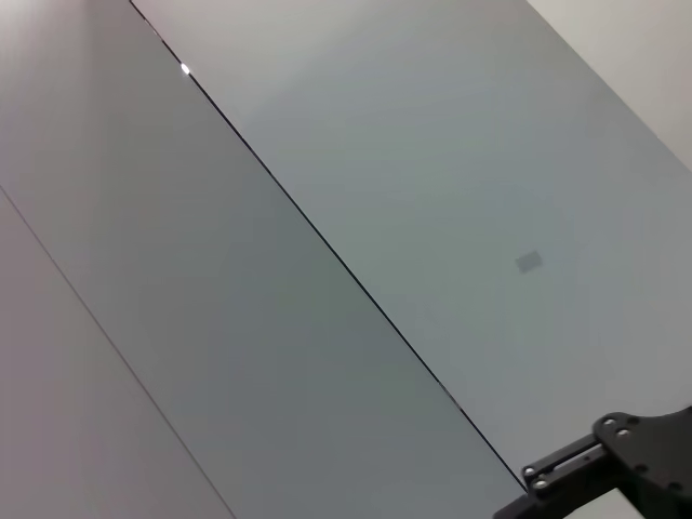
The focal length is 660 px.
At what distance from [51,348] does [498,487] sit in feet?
1.83

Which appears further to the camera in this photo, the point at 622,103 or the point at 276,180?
the point at 276,180

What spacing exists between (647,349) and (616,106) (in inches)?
11.32

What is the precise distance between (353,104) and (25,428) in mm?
581

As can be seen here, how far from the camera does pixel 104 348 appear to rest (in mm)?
580

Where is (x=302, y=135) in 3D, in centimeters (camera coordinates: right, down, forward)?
(-5.1, -17.9, 92.6)

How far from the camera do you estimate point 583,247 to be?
79.8 cm

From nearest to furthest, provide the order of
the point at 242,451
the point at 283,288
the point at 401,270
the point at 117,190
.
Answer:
the point at 242,451
the point at 117,190
the point at 283,288
the point at 401,270

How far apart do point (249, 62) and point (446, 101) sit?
0.958 feet

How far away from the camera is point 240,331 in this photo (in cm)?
70.2

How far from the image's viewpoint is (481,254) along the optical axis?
33.33 inches

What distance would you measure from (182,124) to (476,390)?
1.705 feet

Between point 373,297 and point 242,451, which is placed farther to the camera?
point 373,297

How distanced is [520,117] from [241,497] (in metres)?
0.55

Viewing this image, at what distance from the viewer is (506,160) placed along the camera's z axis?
823mm

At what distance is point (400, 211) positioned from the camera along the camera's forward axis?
883 millimetres

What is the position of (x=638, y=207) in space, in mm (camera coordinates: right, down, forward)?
(347, -65, 771)

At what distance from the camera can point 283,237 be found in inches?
33.97

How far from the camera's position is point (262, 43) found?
93.7cm

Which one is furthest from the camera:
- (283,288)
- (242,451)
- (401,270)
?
(401,270)

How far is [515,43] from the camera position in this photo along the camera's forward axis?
809 millimetres

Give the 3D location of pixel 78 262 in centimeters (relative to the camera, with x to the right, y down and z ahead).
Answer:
(-24.3, 0.0, 62.0)
